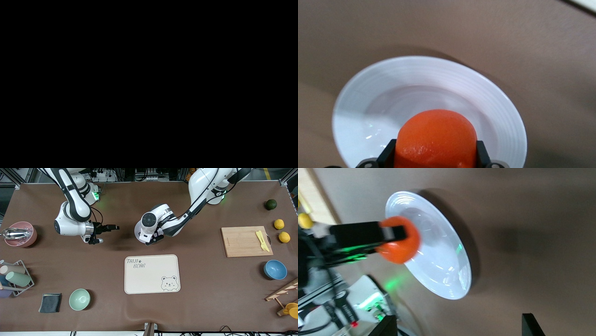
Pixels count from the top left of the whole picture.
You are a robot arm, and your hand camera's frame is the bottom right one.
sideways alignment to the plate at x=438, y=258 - left 57 millimeters
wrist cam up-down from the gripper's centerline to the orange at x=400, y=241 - up 37 millimeters
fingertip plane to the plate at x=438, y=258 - 248 millimeters
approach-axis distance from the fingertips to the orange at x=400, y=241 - 169 millimeters
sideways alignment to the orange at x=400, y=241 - left 101 millimeters
